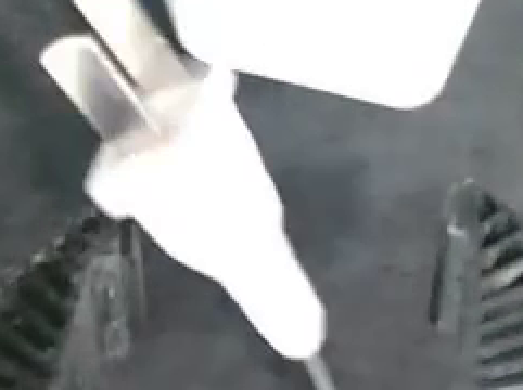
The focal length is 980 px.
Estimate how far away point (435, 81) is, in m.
0.116
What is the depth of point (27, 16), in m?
0.116
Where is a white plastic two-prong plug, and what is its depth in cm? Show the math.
Location: (179, 167)
Edges: (101, 206), (257, 146)
Apparent span = √((257 - 101)² + (206 - 146)²) = 167 px
Actual span ≈ 2.1 cm
Depth = focal length × actual span / apparent span = 980 × 2.1 / 167 = 12.3 cm
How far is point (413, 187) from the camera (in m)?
0.138
